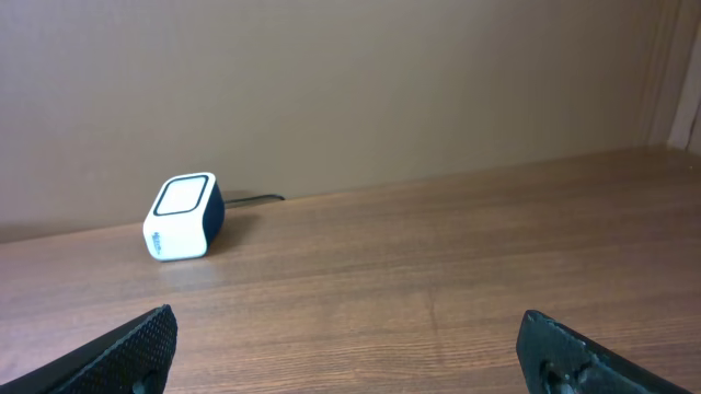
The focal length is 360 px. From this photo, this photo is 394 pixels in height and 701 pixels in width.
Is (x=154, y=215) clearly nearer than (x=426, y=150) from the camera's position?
Yes

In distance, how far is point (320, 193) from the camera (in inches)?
25.33

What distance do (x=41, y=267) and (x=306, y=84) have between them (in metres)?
0.509

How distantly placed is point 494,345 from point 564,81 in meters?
0.466

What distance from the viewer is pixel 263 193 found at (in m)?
0.643

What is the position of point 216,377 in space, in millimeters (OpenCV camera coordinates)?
(-117, 162, 315)

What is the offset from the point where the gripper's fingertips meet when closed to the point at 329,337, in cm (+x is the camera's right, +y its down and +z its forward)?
(-1.7, 10.0, 24.2)

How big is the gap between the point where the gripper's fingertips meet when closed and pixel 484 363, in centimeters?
24.2

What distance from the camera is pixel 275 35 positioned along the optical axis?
1.740 ft

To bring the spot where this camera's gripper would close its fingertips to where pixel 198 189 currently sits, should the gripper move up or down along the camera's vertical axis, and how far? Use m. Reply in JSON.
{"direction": "up", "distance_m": 0.044}

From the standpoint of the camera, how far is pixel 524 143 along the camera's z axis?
609 millimetres

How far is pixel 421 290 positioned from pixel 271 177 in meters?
0.357

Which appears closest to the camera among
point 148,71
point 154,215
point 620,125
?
point 154,215

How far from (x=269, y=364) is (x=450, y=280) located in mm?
200

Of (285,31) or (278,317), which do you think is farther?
(285,31)

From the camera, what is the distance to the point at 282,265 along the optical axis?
45.8cm

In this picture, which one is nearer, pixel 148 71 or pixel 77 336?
pixel 77 336

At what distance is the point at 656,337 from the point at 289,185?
1.694 feet

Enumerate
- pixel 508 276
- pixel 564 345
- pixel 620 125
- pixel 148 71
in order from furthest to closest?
pixel 620 125
pixel 148 71
pixel 508 276
pixel 564 345

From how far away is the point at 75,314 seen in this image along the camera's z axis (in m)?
0.432

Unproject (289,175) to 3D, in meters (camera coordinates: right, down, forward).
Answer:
(-0.102, -0.035, 0.629)

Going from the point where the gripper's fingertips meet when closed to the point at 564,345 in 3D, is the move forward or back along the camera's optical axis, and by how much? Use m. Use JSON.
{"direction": "back", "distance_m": 0.019}

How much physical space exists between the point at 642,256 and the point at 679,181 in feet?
0.705

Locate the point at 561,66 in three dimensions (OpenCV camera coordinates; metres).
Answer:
(0.337, -0.204, 0.555)

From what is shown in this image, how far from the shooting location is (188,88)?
56.1cm

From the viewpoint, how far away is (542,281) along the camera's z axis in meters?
0.357

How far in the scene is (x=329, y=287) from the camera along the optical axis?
1.318 feet
